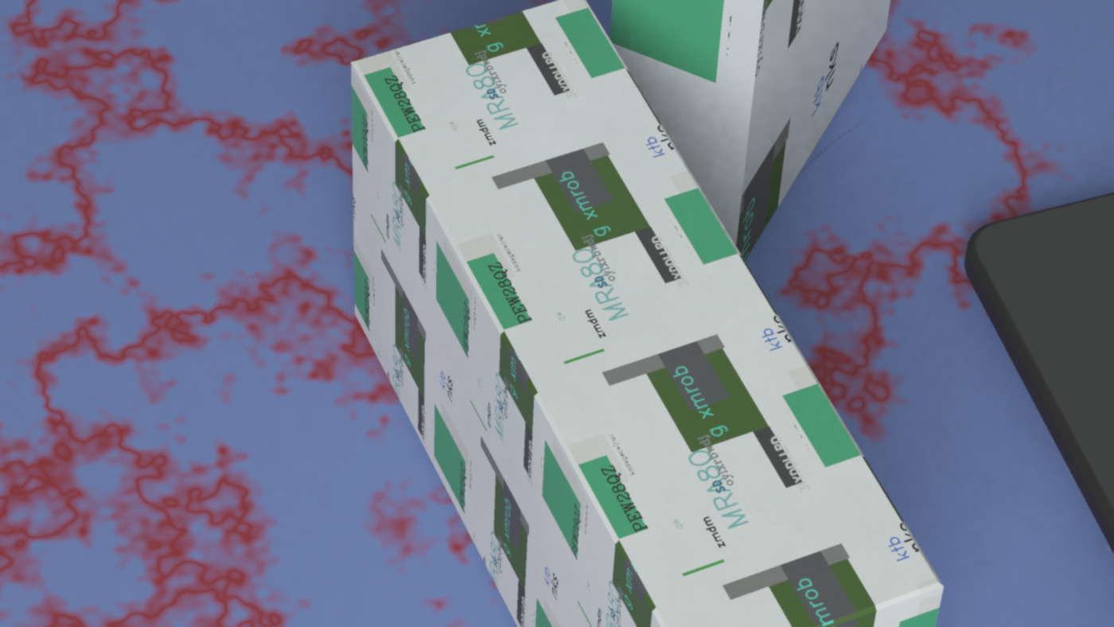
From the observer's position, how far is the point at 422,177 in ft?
2.46

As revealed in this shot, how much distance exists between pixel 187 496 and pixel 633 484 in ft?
0.46

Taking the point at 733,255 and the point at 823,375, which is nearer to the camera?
the point at 733,255

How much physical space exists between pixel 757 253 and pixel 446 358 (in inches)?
4.36

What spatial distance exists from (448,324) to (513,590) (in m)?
0.06

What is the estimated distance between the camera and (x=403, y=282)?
0.79 metres

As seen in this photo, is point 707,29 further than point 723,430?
Yes

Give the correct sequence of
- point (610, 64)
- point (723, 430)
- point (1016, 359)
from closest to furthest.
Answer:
point (723, 430) < point (610, 64) < point (1016, 359)

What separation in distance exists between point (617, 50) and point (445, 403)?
0.292ft

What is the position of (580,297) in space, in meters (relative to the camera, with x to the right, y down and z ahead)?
(0.005, -0.003, 0.732)

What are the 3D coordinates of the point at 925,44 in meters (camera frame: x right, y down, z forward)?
(0.091, -0.066, 0.897)

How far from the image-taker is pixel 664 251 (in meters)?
0.74

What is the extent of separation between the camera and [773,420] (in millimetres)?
714

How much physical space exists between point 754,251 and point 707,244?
0.372 ft

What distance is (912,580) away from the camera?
2.267ft

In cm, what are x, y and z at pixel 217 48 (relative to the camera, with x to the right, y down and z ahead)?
(-8.3, -6.5, 88.9)

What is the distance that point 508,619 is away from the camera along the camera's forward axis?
787 mm

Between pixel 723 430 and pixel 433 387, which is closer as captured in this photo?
pixel 723 430

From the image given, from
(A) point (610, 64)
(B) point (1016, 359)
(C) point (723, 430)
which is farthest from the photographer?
(B) point (1016, 359)

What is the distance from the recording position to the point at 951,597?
31.27 inches

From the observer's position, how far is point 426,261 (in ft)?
2.50

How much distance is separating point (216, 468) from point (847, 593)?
179 millimetres

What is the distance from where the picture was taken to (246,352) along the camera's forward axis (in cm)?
83.0
